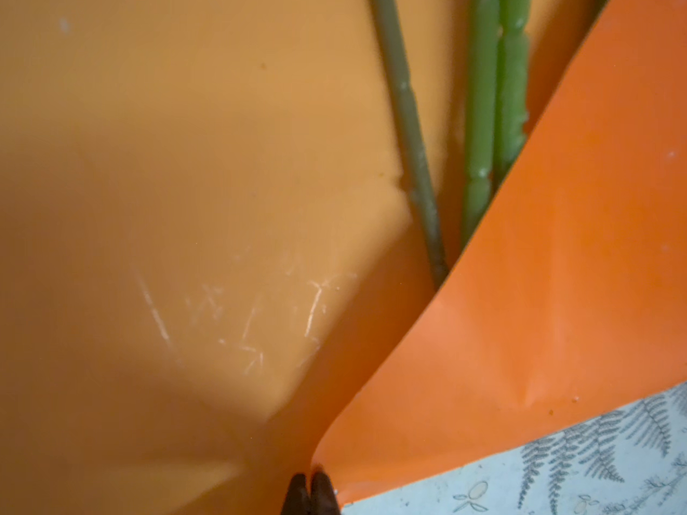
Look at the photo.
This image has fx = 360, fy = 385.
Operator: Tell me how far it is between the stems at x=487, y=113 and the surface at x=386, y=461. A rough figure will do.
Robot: 3 in.
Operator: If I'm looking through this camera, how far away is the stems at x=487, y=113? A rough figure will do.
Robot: 3 in.
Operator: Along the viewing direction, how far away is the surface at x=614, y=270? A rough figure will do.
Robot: 4 in.
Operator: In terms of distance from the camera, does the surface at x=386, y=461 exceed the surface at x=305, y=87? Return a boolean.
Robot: True
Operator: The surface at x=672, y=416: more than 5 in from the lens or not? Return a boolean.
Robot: True
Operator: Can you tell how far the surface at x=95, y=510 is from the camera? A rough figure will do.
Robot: 3 in.
